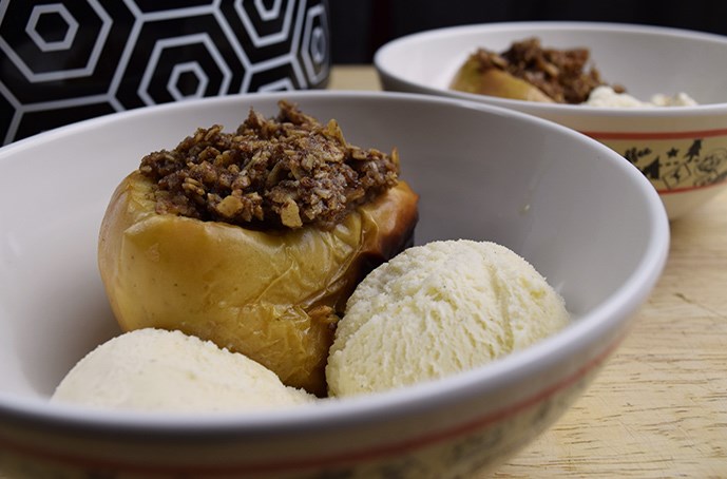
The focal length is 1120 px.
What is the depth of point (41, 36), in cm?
30.3
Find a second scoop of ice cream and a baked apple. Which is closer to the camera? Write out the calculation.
Second scoop of ice cream: pixel (173, 377), depth ≈ 22.5 cm
Baked apple: pixel (253, 238), depth ≈ 25.4 cm
Compare the depths: 22.5 < 25.4
Closer: second scoop of ice cream
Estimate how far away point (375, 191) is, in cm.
28.0
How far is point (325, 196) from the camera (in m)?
0.261
